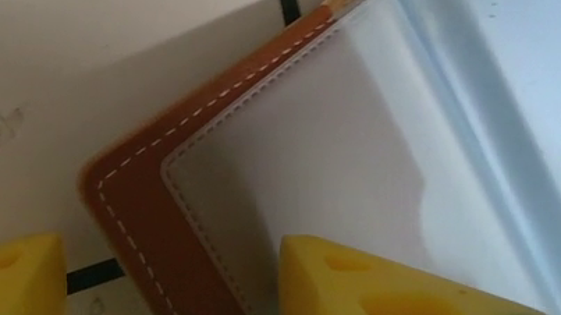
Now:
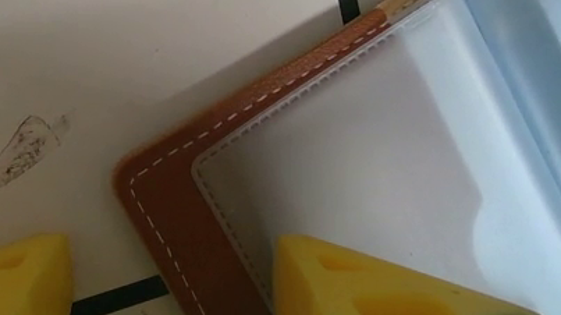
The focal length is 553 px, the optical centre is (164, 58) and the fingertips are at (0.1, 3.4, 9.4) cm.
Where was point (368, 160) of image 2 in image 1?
[323, 152]
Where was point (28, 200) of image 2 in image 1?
out of view
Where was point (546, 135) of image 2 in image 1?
[478, 123]
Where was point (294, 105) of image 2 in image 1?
[255, 100]
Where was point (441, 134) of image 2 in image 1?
[388, 124]
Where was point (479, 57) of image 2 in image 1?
[414, 51]
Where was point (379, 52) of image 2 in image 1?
[328, 46]
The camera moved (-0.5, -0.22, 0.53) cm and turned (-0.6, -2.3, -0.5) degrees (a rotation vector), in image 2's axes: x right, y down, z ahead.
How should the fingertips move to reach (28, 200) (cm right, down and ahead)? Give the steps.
Same point in image 1: out of view, so can't triangulate
Depth by eye ≈ 9.3 cm
Right of the camera = (x - centre x) × depth / focal length = (28 - 164) × 9.3 / 553 = -2.3 cm
Down from the camera = (y - centre y) × depth / focal length = (200 - 58) × 9.3 / 553 = 2.4 cm
From the fingertips = (right, down, depth) - fingertips = (-2.3, 2.4, 9.3) - (0.1, 3.4, 9.4) = (-2.4, -1.0, -0.1) cm
Would closing now pinch that exact spot? maybe
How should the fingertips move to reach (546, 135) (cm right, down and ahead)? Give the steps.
Same point in image 1: (478, 123)
Lens distortion: small
Corrected for the turn = (478, 123) rotated by (0.6, 2.3, 0.5) degrees = (507, 122)
Shift in x = 507 - 546 = -39 px
Pixels from centre = 507 - 164 = 343 px
Depth = (focal length × move right - pixels from centre × move ahead) / shift = (553 × (-0.5) - 343 × 0.53) / (-39) = (-276.5 - 181.79) / (-39) = -458.29 / (-39) = 11.8 cm
Right of the camera = (x - centre x) × depth / focal length = (546 - 164) × 11.8 / 553 = 8.2 cm
Down from the camera = (y - centre y) × depth / focal length = (135 - 58) × 11.8 / 553 = 1.6 cm
From the fingertips = (right, down, depth) - fingertips = (8.2, 1.6, 11.8) - (0.1, 3.4, 9.4) = (8.1, -1.8, 2.4) cm
Would closing now pinch that exact spot? no
